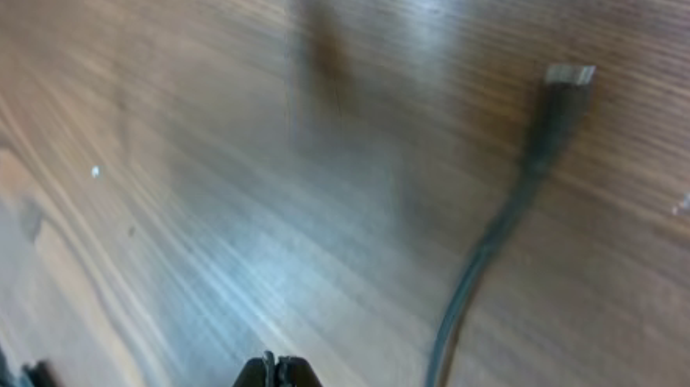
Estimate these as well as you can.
Check: the spot at (559, 273) nearer than 30 cm to camera?

Yep

Checking: how far is the spot at (317, 42) from my camera right now?

25 cm

What's farther from the viewpoint: the spot at (222, 280) or the spot at (687, 60)?

The spot at (222, 280)

What is the distance between the camera and the spot at (213, 17)?

29 cm

Farther one, the spot at (64, 89) or the spot at (523, 222)?

The spot at (64, 89)

I'd like to know the distance between the spot at (559, 273) and the spot at (523, 222).

2 cm

how far between the spot at (213, 17) and the spot at (222, 280)

16 cm

